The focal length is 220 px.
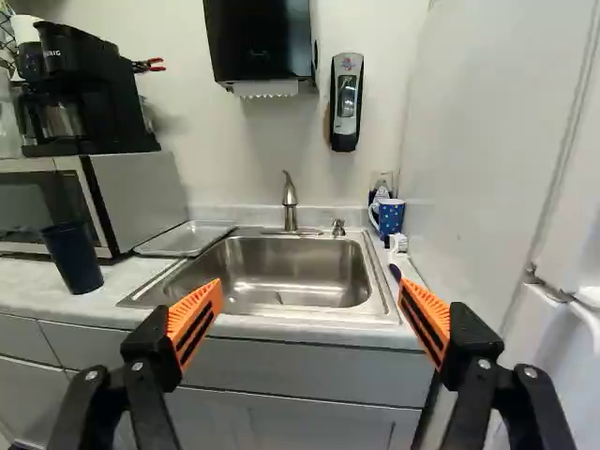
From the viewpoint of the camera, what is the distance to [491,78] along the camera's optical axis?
1.100 ft

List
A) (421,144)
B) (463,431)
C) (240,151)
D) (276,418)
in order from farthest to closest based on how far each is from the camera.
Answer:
(240,151), (421,144), (276,418), (463,431)

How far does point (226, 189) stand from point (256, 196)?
5.47 inches

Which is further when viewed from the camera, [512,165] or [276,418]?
[276,418]

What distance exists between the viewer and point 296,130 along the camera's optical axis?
2.936 feet

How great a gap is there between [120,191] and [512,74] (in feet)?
3.085

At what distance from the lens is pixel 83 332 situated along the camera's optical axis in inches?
20.05

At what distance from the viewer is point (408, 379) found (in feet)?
1.497

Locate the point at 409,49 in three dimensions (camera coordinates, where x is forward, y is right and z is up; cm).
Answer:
(74.9, 34.4, 63.0)

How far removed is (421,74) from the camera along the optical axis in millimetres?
655

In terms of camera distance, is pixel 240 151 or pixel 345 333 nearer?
pixel 345 333

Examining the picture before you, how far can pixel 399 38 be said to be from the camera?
2.441 ft

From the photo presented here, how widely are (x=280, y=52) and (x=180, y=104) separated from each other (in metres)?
0.528

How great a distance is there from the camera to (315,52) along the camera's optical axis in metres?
0.704

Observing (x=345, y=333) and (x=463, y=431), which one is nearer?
(x=463, y=431)

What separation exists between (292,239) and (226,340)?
0.469 meters

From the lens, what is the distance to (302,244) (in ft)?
2.900

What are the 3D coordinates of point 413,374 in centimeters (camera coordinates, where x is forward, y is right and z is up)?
(45.0, 21.4, -28.5)

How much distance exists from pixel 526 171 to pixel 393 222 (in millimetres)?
514

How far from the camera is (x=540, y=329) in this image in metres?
0.244

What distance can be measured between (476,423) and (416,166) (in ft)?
2.296

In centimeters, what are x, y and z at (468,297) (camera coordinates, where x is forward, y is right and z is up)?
(38.6, 27.8, -11.1)

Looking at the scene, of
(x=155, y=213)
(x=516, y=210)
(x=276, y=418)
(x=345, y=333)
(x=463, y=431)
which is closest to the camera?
(x=463, y=431)
